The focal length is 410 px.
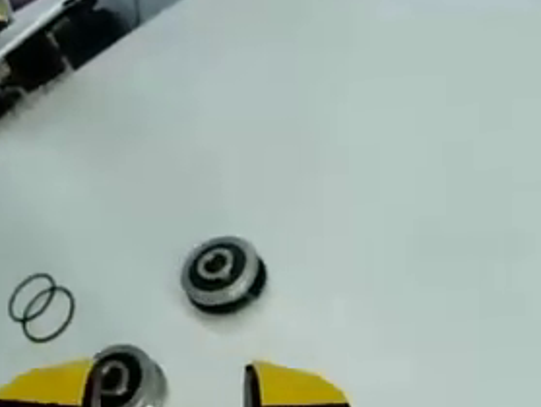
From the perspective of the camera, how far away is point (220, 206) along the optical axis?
0.890 feet

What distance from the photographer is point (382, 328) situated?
181 millimetres

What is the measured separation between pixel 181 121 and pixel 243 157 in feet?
0.342

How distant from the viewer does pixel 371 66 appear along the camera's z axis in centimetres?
34.1

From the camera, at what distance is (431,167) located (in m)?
0.241

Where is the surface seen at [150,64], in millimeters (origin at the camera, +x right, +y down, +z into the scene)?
(-159, -188, 515)

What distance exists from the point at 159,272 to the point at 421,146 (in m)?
0.186

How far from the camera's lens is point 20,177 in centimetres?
39.8

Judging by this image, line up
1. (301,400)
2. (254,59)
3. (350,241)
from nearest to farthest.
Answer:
(301,400) → (350,241) → (254,59)

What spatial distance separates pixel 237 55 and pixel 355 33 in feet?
0.453

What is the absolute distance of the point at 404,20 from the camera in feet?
1.277

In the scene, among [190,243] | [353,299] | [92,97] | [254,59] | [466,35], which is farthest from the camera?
[92,97]

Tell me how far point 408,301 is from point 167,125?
0.905 feet

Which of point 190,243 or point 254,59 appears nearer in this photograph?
point 190,243

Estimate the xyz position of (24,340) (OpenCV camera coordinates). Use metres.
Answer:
(-0.157, 0.096, 0.226)

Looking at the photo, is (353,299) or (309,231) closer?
(353,299)

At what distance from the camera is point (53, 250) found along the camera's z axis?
0.286m

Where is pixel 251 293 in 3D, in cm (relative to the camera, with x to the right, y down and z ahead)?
(-0.9, 4.6, 20.4)

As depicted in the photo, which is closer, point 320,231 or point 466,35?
point 320,231

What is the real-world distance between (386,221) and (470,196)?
0.053 meters

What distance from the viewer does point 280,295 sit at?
0.210 metres

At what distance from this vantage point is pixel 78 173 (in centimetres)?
35.9

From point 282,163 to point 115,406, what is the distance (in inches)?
7.41
